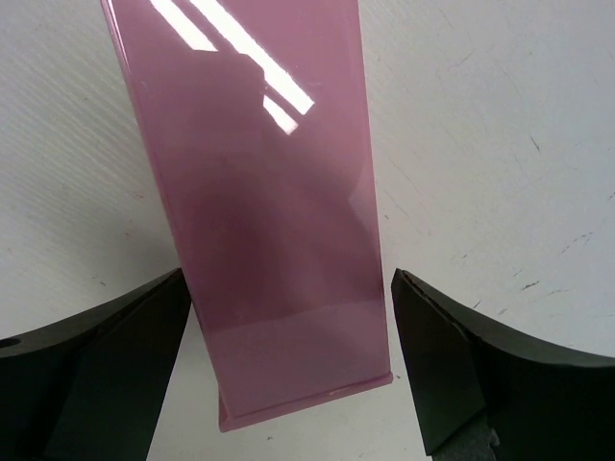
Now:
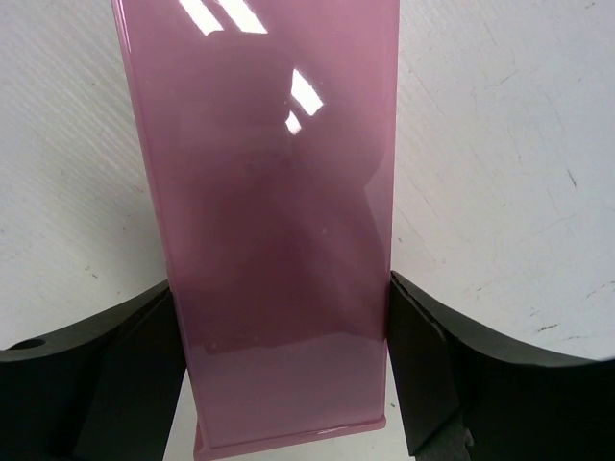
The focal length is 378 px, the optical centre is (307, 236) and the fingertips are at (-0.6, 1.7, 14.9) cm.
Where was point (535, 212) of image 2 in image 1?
[506, 179]
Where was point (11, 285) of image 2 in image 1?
[21, 302]
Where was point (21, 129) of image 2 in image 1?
[20, 148]
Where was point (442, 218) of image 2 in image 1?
[423, 193]
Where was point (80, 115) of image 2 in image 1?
[75, 130]
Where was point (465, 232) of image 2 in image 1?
[446, 204]
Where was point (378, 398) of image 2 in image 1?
[383, 355]
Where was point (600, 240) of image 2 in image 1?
[567, 198]
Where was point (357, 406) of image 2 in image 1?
[364, 366]
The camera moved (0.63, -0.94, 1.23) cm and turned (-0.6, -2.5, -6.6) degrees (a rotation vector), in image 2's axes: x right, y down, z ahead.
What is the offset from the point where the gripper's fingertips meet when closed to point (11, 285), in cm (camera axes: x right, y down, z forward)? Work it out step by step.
Same point in image 1: (21, 302)
Lens distortion: small
Corrected for the turn = (21, 302) rotated by (0.6, 2.5, 6.6) degrees = (41, 265)
Parallax in x = 41 - 11 = 30 px
Pixels from centre = 41 - 307 = -266 px
Depth = (focal length · move right - pixels from centre · move ahead) / parallax = (378 · 0.63 - (-266) · 1.23) / 30 = (238.14 - (-327.18)) / 30 = 565.32 / 30 = 18.8 cm
Right of the camera ≈ -15.0 cm
Down from the camera ≈ 2.5 cm
Offset = (right, down, depth) - fingertips = (-15.0, 2.5, 18.8) - (-0.6, 1.7, 14.9) = (-14.4, 0.8, 3.9) cm
Between the fingers? no
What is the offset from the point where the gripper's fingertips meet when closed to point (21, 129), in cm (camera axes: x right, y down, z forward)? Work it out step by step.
Same point in image 1: (20, 148)
Lens distortion: small
Corrected for the turn = (20, 148) rotated by (0.6, 2.5, 6.6) degrees = (56, 116)
Parallax in x = 56 - 21 = 35 px
Pixels from centre = 56 - 307 = -251 px
Depth = (focal length · move right - pixels from centre · move ahead) / parallax = (378 · 0.63 - (-251) · 1.23) / 35 = (238.14 - (-308.73)) / 35 = 546.87 / 35 = 15.6 cm
Right of the camera ≈ -12.0 cm
Down from the camera ≈ -4.5 cm
Offset = (right, down, depth) - fingertips = (-12.0, -4.5, 15.6) - (-0.6, 1.7, 14.9) = (-11.4, -6.2, 0.7) cm
Between the fingers? no
